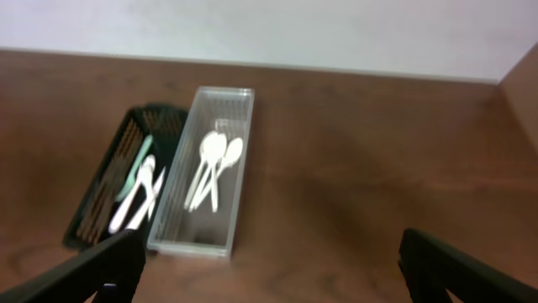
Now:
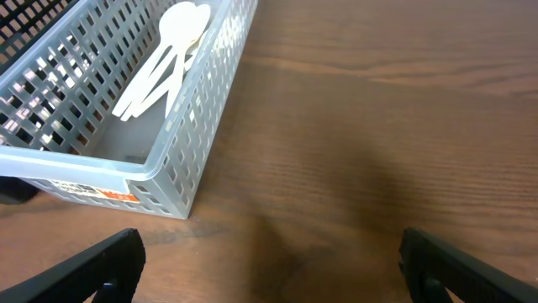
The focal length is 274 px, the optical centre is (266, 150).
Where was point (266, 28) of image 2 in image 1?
[256, 143]
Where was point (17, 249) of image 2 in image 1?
[158, 280]
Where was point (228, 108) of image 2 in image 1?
[241, 200]
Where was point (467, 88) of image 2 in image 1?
[362, 180]
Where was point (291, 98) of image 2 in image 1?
[273, 191]
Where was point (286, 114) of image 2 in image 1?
[270, 202]
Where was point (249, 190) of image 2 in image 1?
[256, 245]
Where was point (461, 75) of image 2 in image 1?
[360, 171]
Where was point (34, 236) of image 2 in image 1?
[163, 274]
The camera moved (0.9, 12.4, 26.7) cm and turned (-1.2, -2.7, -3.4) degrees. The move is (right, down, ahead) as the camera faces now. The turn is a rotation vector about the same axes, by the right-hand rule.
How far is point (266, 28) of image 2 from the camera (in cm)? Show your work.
Same point in image 1: (256, 143)
Lens distortion: small
With the camera's turn undone = (256, 143) rotated by (1.2, 2.7, 3.4) degrees = (270, 137)
Parallax in y = 137 - 28 = 109 px
Pixels from centre = 137 - 150 = -13 px
Depth = (focal length * move down - pixels from centre * move ahead) / parallax = (274 * 12.4 - (-13) * 26.7) / 109 = (3397.6 - (-347.1)) / 109 = 3744.7 / 109 = 34.4 cm
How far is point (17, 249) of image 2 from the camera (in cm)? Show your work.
Same point in image 1: (158, 280)
Lens distortion: small
With the camera's turn undone = (158, 280) rotated by (1.2, 2.7, 3.4) degrees = (166, 265)
Parallax in x = 166 - 17 = 149 px
Pixels from centre = 166 - 266 = -100 px
Depth = (focal length * move right - pixels from centre * move ahead) / parallax = (274 * 0.9 - (-100) * 26.7) / 149 = (246.6 - (-2670)) / 149 = 2916.6 / 149 = 19.6 cm
